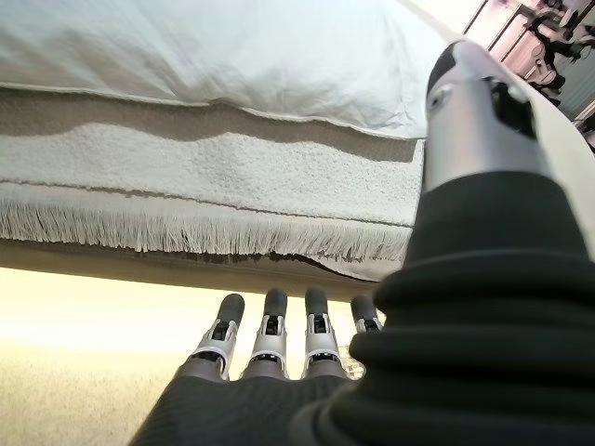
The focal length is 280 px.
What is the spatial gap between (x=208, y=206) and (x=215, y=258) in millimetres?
68

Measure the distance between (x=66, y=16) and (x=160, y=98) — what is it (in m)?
0.088

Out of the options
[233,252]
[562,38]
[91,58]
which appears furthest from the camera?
[562,38]

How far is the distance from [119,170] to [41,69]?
0.101 meters

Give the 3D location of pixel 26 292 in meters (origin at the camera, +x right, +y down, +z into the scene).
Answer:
(-0.355, 0.092, 0.382)

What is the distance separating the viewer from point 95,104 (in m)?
0.294

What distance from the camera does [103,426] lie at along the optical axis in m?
0.370

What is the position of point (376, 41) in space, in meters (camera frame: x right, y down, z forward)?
(0.107, -0.230, 0.361)

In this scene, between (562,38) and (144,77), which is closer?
(144,77)

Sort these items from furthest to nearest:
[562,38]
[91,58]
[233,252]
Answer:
[562,38]
[233,252]
[91,58]

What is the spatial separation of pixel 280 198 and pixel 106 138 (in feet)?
0.646

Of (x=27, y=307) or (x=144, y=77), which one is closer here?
(x=144, y=77)

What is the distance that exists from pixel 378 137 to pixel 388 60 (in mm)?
94

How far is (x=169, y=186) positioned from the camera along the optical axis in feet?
1.067

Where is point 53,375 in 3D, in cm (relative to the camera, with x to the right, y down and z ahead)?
(-32.1, 20.5, 38.4)

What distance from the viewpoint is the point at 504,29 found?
7.319ft

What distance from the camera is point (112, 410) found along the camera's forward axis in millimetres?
384

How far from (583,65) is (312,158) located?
116.19 inches

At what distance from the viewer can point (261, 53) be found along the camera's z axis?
29.4cm

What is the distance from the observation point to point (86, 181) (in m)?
0.298

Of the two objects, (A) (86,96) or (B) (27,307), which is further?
(B) (27,307)

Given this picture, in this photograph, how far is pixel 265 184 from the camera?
35.2 cm

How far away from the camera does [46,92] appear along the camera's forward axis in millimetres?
283
